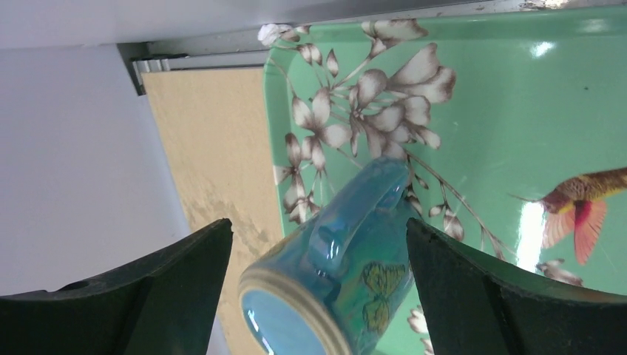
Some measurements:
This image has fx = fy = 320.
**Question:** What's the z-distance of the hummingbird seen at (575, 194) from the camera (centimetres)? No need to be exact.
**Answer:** ~17 centimetres.

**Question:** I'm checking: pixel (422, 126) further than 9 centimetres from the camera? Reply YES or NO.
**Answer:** YES.

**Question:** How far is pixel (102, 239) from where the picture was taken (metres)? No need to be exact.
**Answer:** ~0.42 metres.

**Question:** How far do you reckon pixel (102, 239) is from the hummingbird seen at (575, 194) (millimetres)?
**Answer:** ~492 millimetres.

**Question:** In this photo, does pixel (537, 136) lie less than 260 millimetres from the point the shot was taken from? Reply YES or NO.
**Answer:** YES.

